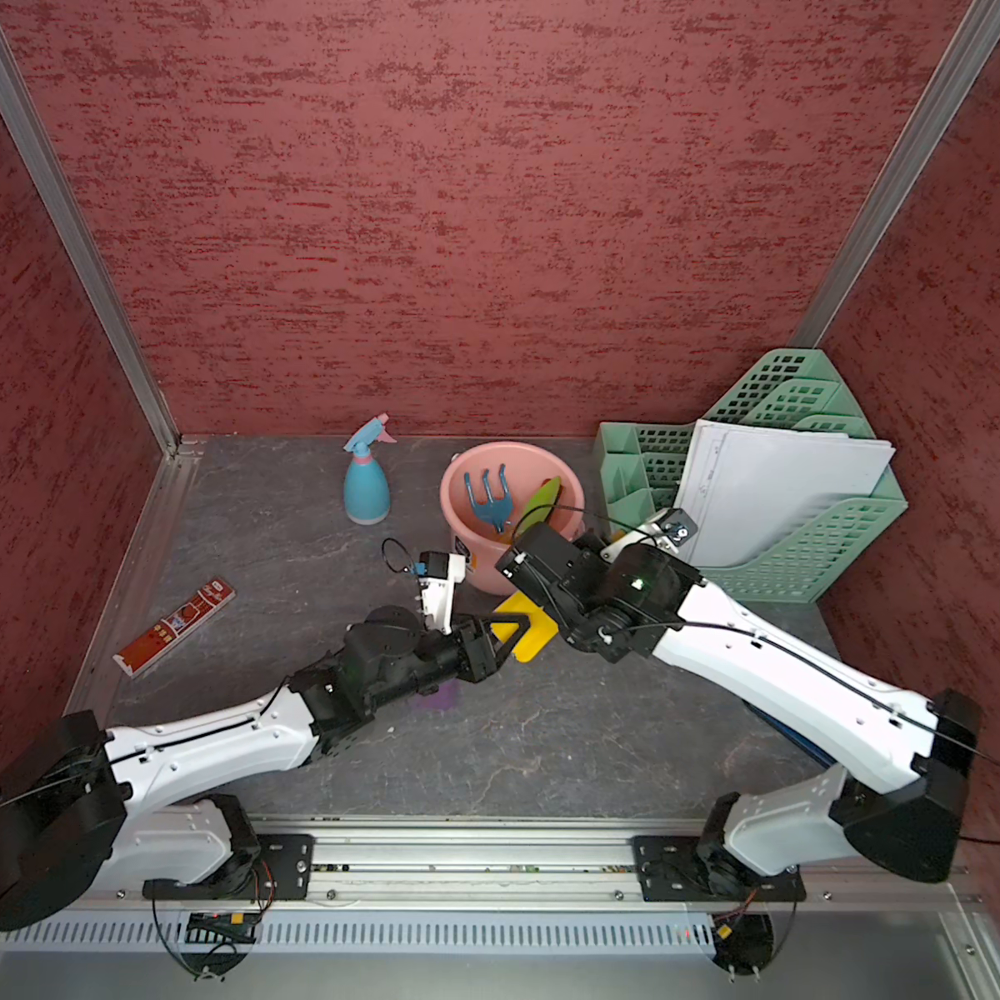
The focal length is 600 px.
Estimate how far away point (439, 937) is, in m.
0.715
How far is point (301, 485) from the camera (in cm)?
115.7
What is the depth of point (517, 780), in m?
0.828
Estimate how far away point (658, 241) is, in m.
0.939
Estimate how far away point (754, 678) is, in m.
0.452
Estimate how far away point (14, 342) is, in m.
0.809
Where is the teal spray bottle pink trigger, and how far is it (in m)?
(367, 490), 1.060 m
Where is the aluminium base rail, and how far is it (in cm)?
(312, 909), 72.9 cm
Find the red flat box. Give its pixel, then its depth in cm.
(137, 656), 92.6 cm
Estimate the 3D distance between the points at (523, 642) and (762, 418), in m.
0.621
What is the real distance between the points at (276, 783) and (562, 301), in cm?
86.4
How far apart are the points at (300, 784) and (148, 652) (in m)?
0.314
